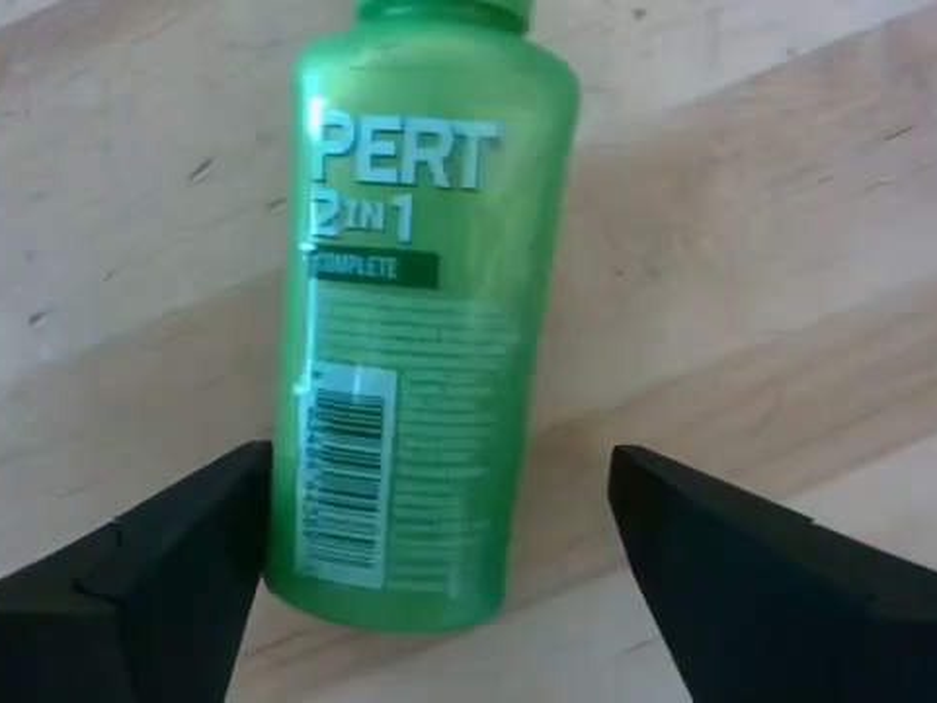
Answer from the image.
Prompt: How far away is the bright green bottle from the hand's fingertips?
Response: about 1.5 in

